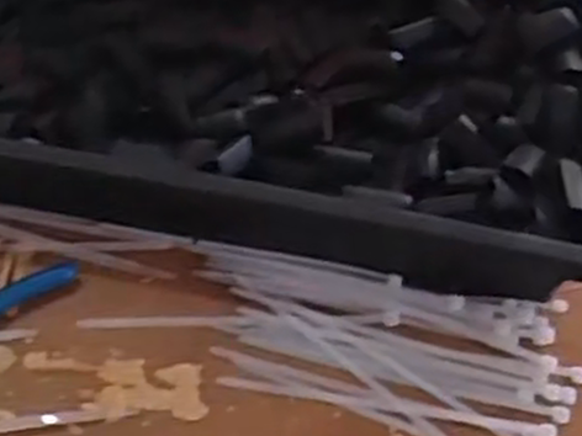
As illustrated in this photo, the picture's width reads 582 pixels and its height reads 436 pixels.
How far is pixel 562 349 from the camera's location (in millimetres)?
458

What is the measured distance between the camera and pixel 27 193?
47.4 centimetres

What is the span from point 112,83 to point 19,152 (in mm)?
68

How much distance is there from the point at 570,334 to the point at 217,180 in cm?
18.0

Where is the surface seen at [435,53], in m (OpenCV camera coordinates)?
(0.077, -0.087, 0.509)

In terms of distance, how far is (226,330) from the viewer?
45.0 cm

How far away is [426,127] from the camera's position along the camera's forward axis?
491mm

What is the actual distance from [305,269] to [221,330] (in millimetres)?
52

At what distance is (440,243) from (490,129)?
0.074 meters

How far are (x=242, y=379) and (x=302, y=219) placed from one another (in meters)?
0.077

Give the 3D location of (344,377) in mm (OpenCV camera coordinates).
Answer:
(24, 72, 445)

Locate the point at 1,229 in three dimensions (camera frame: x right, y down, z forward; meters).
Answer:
(-0.142, 0.006, 0.466)

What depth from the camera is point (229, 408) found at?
0.433 metres

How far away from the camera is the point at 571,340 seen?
0.461m

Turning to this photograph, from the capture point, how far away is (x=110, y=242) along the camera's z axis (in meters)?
0.469

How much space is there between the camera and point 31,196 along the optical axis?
47.4 cm

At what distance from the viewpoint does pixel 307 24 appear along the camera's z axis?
1.700 ft

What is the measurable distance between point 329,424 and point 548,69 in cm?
20.8
